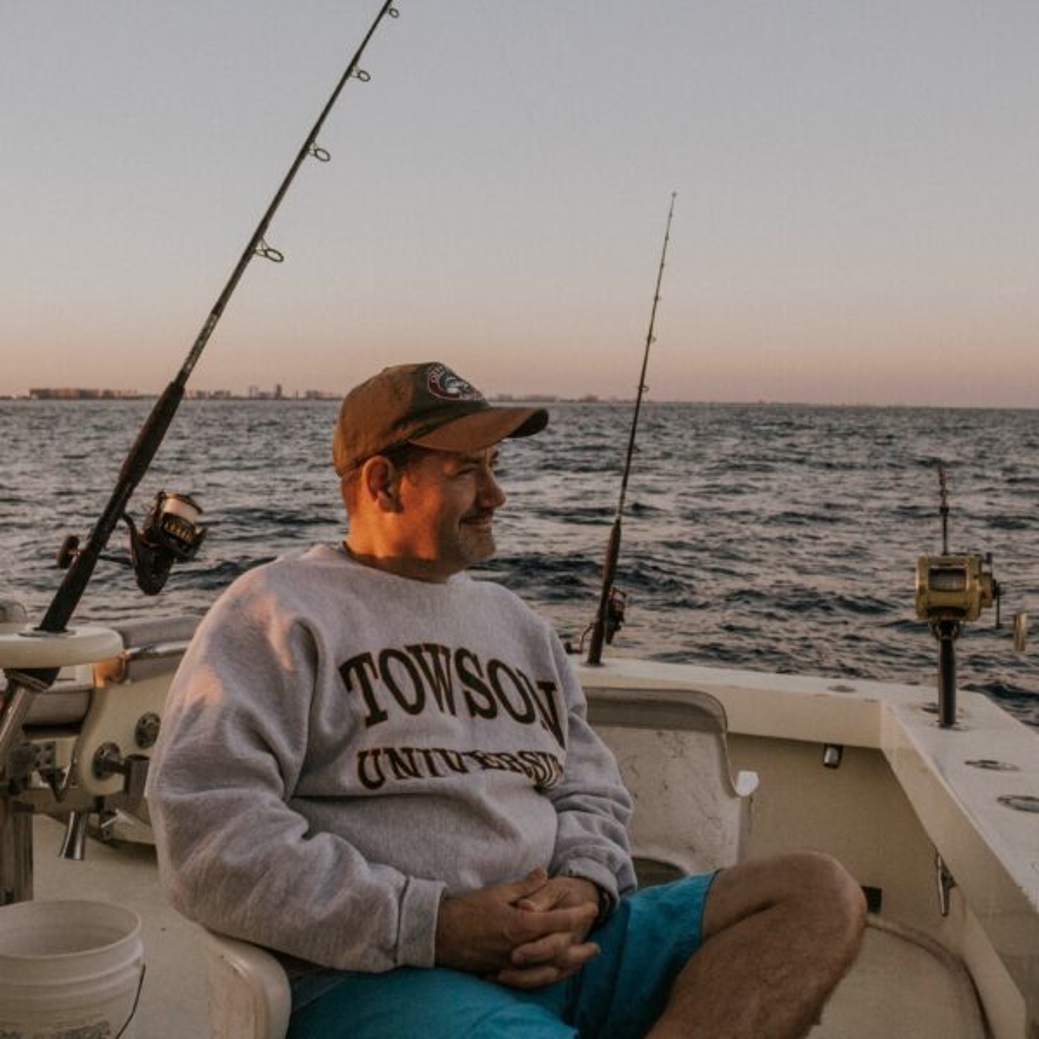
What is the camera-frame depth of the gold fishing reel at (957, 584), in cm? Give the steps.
Opposite edges: (914, 589), (1000, 589)
Real size across the view ≈ 18.4 cm
Size in the image = 1000 - 914 = 86 px
Focal length ≈ 1280 px
Distance = focal length · real size / size in the image = 1280 · 18.4 / 86 = 273.9 cm
